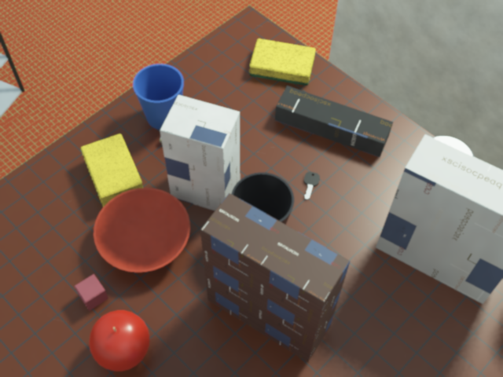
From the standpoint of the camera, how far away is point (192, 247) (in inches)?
38.16

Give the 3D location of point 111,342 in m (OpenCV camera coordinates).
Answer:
(-0.169, 0.187, 0.824)

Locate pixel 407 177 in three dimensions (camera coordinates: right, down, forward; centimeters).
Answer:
(18.6, -1.3, 80.9)

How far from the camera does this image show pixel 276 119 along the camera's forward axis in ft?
3.57

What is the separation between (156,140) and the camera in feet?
3.50

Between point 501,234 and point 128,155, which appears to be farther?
point 128,155

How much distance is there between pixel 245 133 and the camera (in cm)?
107.8

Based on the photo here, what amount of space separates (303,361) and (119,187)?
35.7cm

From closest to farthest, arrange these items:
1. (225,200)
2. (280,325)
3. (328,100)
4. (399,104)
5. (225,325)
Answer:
(225,200), (280,325), (225,325), (328,100), (399,104)

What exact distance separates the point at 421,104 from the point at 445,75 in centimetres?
12.4

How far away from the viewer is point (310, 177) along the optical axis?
3.381ft

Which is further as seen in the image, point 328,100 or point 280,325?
point 328,100

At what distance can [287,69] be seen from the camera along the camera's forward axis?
111.6cm

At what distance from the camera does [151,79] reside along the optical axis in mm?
1058

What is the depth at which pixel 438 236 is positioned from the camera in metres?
0.86

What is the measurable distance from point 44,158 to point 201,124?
0.31 meters

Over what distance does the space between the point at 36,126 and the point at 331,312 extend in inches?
51.09
